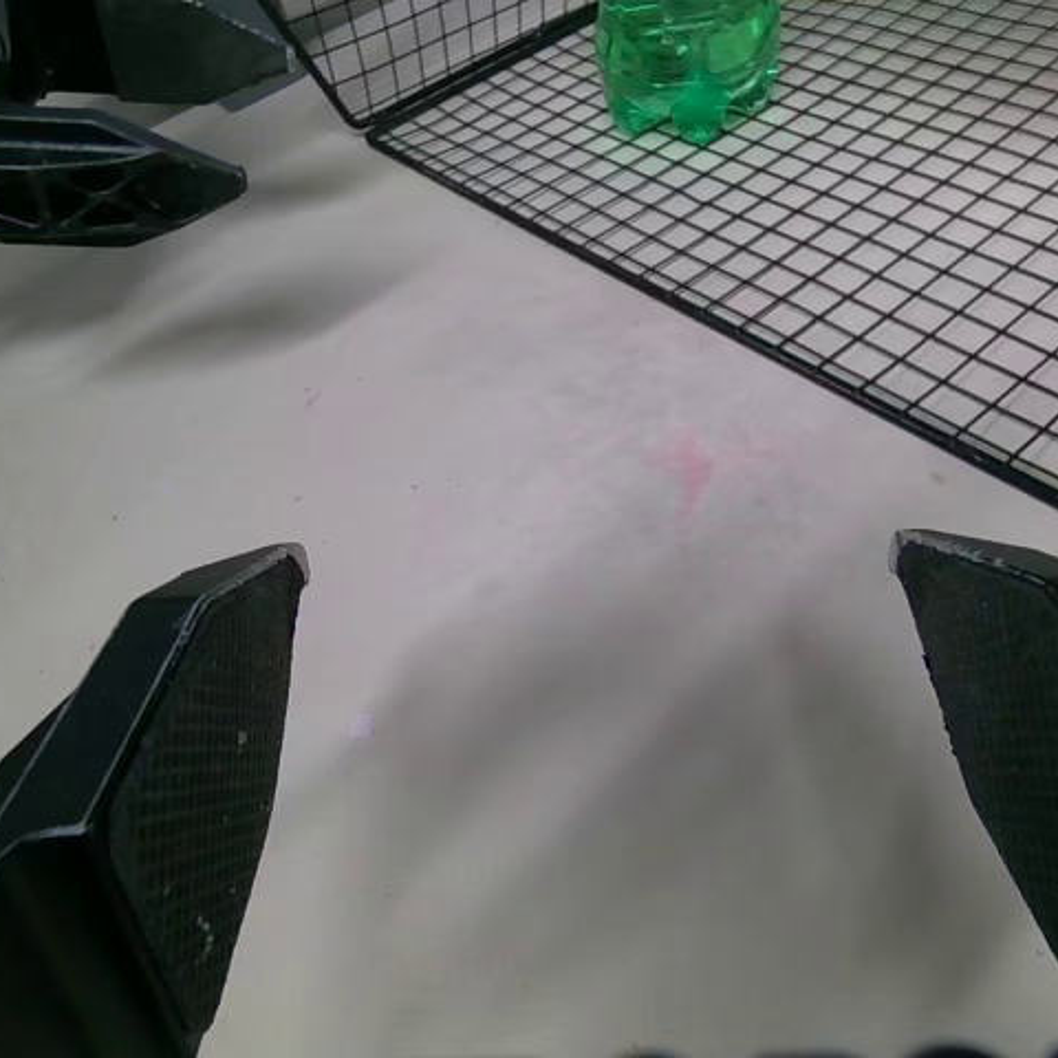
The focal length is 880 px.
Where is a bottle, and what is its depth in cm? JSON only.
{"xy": [688, 65], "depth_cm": 27.2}
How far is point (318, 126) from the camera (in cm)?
34.1
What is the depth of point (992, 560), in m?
0.083
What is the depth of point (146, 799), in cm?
6.2
